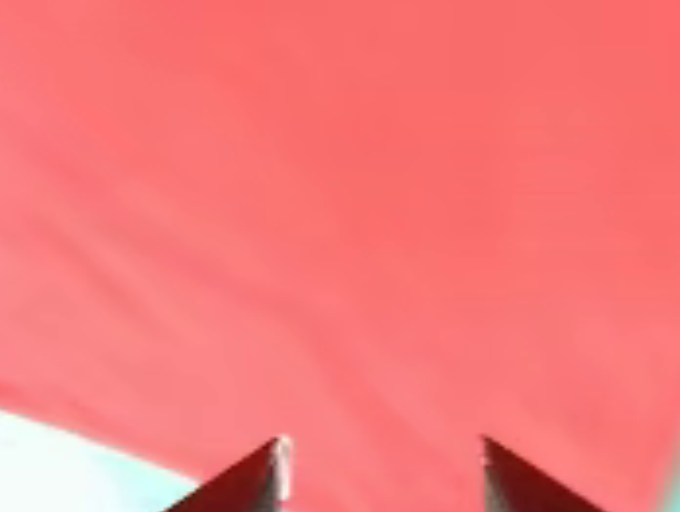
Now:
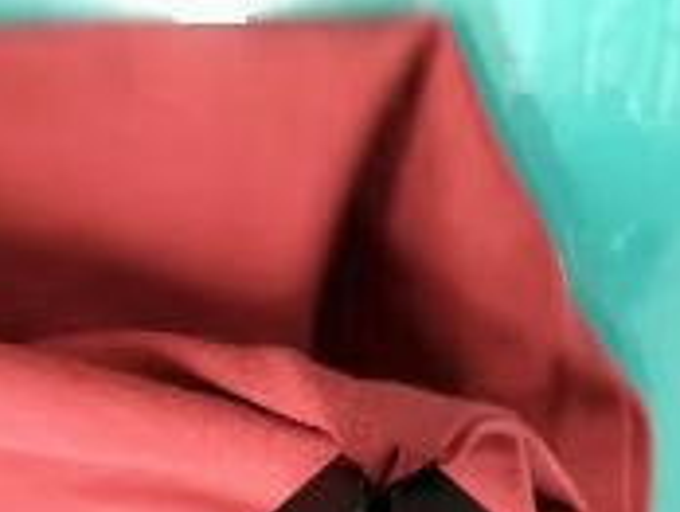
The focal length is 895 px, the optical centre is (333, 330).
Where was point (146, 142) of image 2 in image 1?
out of view
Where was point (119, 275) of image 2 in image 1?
out of view
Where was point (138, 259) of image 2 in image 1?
out of view
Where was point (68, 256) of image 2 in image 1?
out of view
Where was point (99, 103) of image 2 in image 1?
out of view
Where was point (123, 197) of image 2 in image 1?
out of view
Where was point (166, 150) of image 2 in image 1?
out of view
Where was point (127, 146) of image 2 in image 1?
out of view
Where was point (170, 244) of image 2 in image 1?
out of view
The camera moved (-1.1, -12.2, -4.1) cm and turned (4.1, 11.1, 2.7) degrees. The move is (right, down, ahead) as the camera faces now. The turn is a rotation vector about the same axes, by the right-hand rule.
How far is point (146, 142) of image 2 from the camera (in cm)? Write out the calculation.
Match in image 1: out of view, so can't triangulate
Depth by eye: about 22.4 cm
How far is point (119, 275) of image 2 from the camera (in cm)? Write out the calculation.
Match in image 1: out of view, so can't triangulate
Depth by eye: about 23.7 cm
